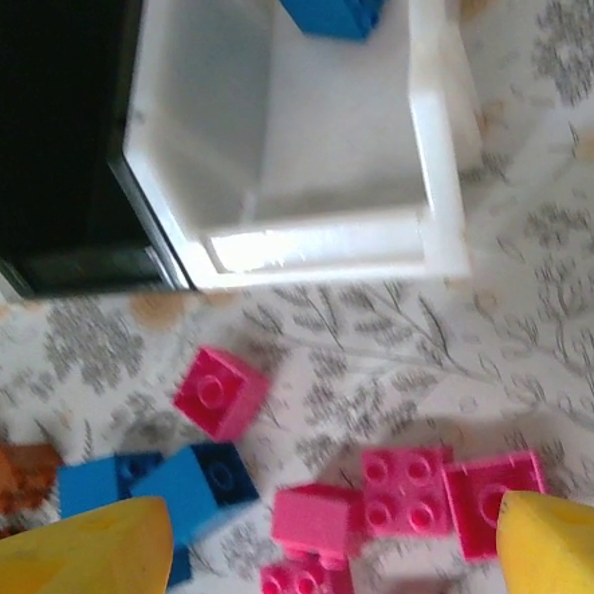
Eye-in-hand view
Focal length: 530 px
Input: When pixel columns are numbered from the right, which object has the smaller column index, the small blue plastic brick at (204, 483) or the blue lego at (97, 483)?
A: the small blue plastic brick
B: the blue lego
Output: A: the small blue plastic brick
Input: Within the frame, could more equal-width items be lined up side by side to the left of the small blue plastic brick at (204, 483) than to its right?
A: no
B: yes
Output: A: no
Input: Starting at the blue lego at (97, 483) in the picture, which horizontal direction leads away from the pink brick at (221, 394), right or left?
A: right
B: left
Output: B: left
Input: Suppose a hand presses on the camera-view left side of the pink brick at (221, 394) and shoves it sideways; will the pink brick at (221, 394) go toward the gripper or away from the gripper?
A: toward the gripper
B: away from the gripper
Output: A: toward the gripper
